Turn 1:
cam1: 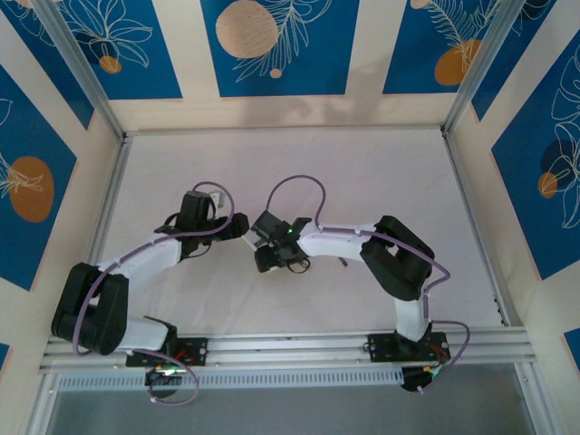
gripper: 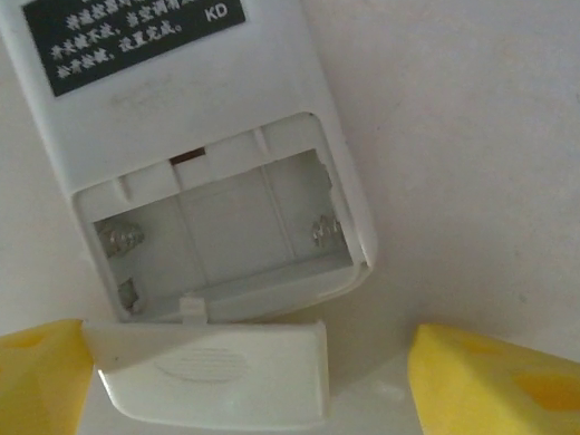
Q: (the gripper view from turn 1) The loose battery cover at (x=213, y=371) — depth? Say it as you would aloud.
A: nine centimetres
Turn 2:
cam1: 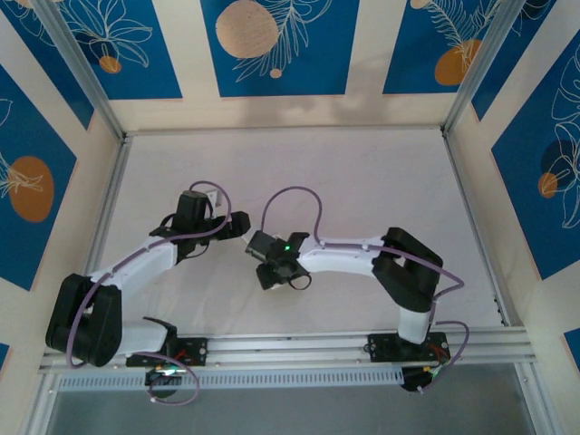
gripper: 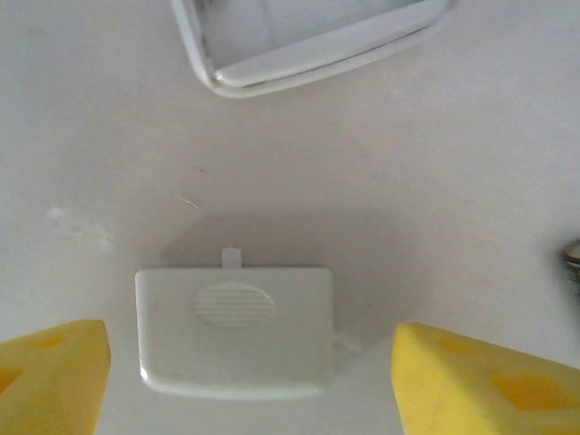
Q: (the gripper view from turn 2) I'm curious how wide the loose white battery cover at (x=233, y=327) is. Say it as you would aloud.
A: five centimetres
